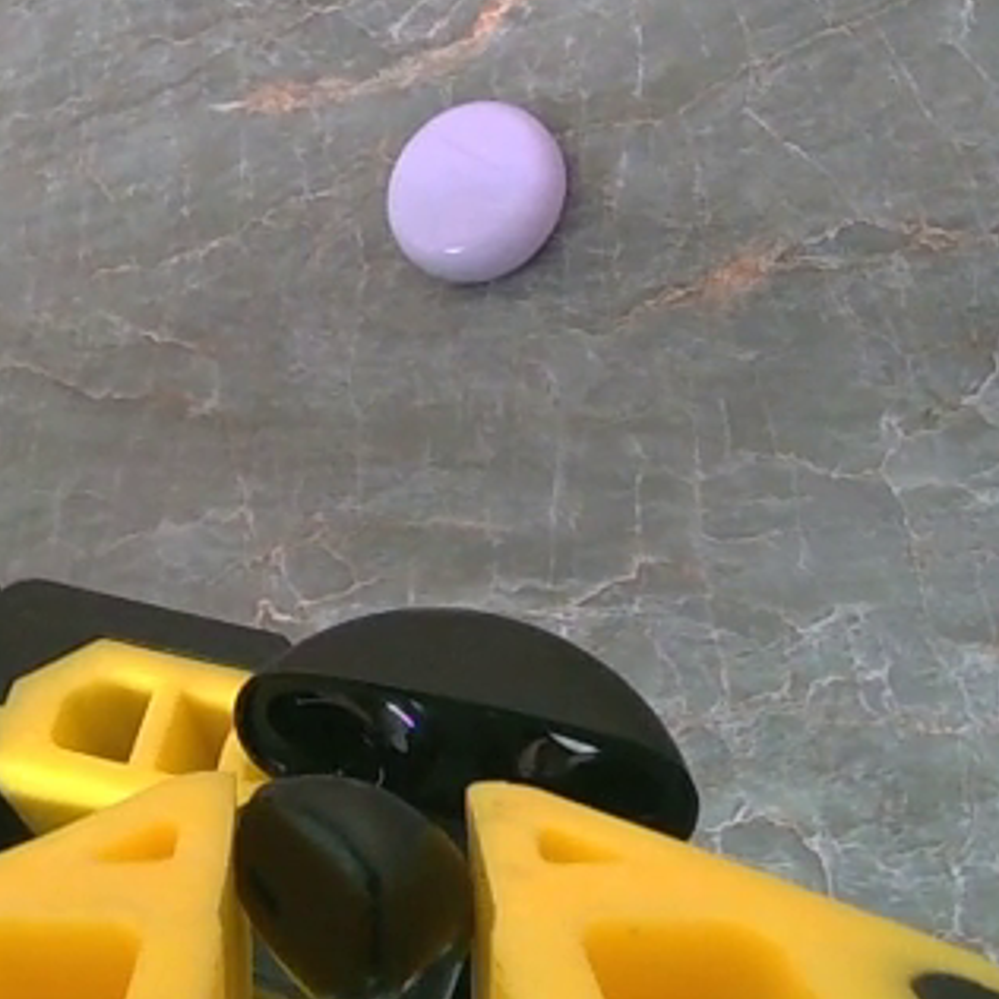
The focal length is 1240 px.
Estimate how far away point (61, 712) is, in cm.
14.2
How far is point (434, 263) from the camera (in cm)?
32.6
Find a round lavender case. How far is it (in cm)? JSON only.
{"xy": [482, 181], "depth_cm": 32.0}
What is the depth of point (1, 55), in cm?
47.5
